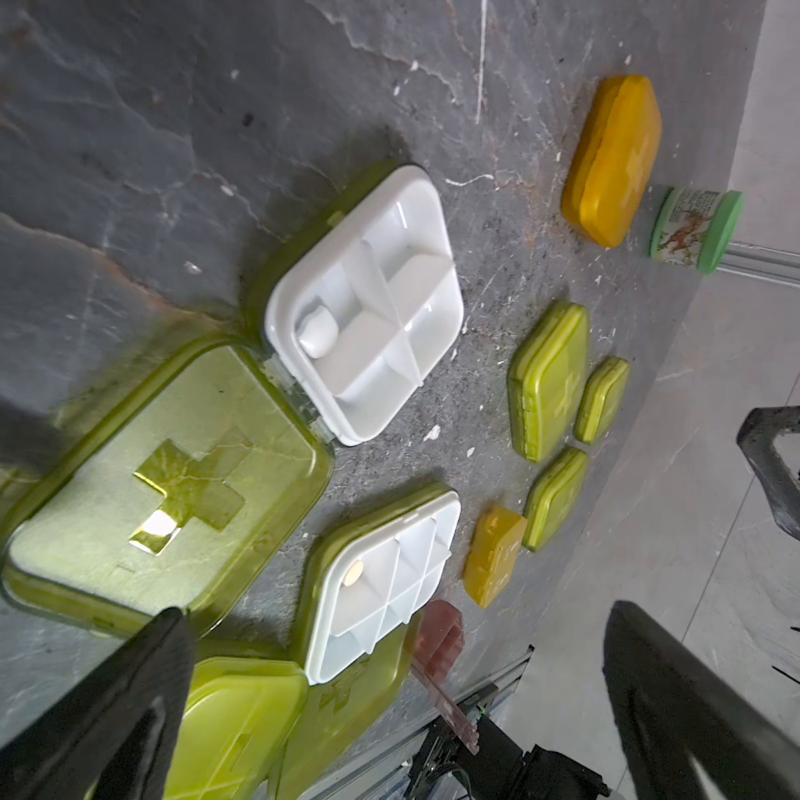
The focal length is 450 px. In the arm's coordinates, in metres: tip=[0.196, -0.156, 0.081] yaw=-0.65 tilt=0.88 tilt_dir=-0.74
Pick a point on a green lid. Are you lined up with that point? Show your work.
Green lid: at (557, 490)
Where the gripper would land if lowered vertically: (230, 493)
Gap right in the picture ≈ 0.261 m
Gap up in the picture ≈ -0.177 m
Picture right, in the arm's axes = (cos(yaw), sin(yaw)) = (cos(-0.65), sin(-0.65)) = (0.796, -0.605)
Picture up, in the arm's axes = (-sin(yaw), cos(yaw)) = (0.605, 0.796)
Move = gap right × picture right + gap up × picture up = 0.261 × (0.796, -0.605) + (-0.177) × (0.605, 0.796) = (0.101, -0.299) m
Goal = tip + move = (0.196, -0.156) + (0.101, -0.299) = (0.297, -0.455) m
Length of the move = √(0.101² + (-0.299)²) = 0.316 m
Lined up (within 0.02 m)? 0.316 ≥ 0.02, so no
